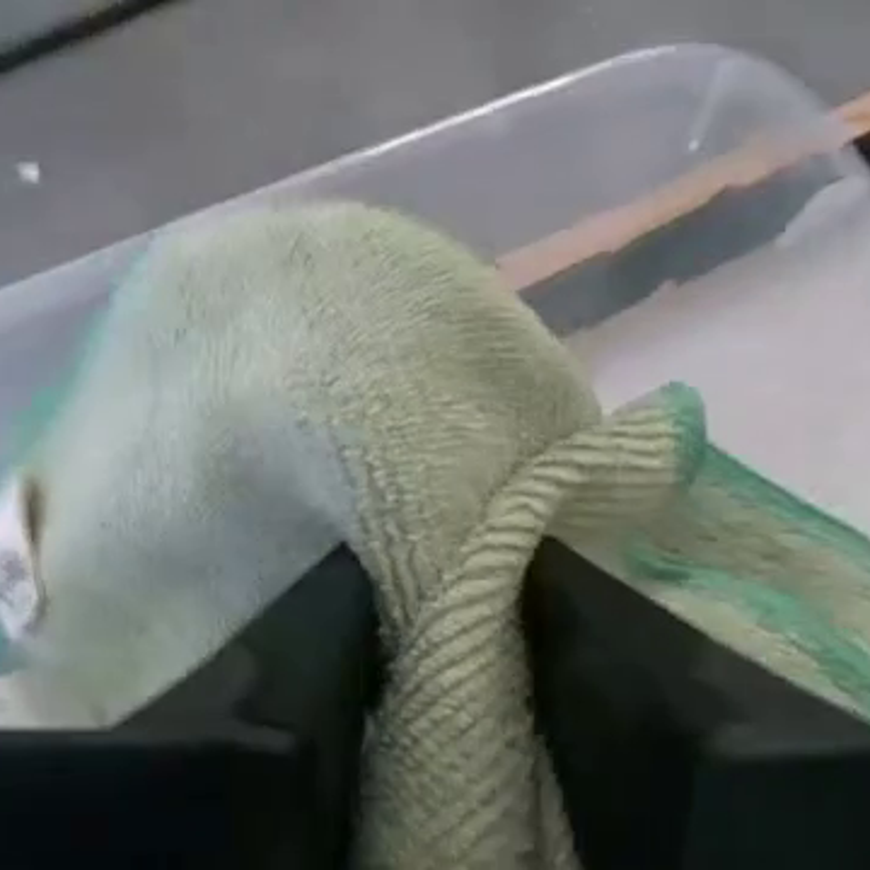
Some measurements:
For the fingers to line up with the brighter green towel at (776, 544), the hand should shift 0.049 meters to the right.
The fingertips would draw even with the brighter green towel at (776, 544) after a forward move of 0.010 meters.
